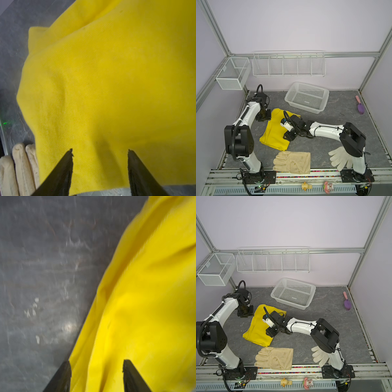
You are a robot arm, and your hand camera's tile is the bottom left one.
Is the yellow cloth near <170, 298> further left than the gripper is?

no

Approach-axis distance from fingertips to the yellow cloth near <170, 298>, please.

91 millimetres

